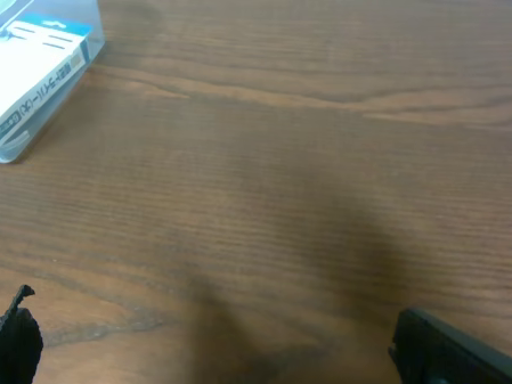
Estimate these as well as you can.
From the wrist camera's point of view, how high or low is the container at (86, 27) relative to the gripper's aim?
Up by 77 mm.
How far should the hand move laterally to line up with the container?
Left by 113 mm.
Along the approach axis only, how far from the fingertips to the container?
Approximately 282 mm.
